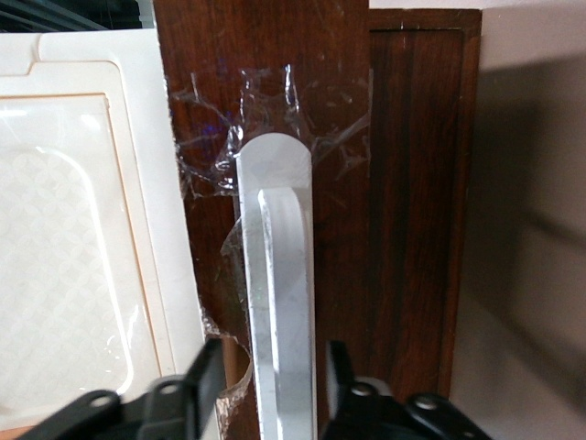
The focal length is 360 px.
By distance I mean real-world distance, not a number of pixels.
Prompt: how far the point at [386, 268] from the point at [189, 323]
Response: That's roughly 16.0 centimeters.

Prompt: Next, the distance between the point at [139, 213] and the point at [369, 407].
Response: Around 20.5 centimeters.

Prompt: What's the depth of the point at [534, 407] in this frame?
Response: Around 22.0 centimeters.

